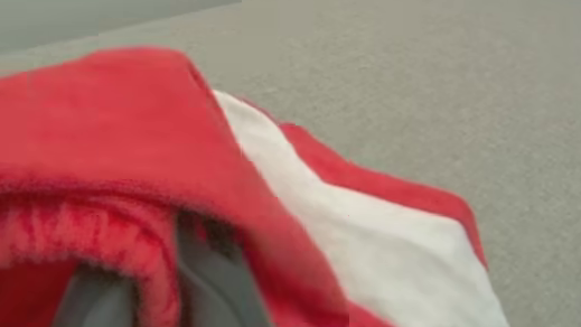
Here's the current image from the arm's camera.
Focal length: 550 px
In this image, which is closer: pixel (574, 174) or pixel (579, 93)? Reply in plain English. For pixel (574, 174) versus pixel (579, 93), closer to the camera is pixel (574, 174).
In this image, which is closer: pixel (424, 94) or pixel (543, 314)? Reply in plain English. For pixel (424, 94) versus pixel (543, 314), closer to the camera is pixel (543, 314).
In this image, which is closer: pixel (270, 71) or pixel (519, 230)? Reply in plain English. For pixel (270, 71) versus pixel (519, 230), closer to the camera is pixel (519, 230).
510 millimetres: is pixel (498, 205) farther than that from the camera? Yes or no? no
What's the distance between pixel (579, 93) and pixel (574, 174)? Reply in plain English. The 3D distance between pixel (579, 93) and pixel (574, 174) comes to 119 millimetres.
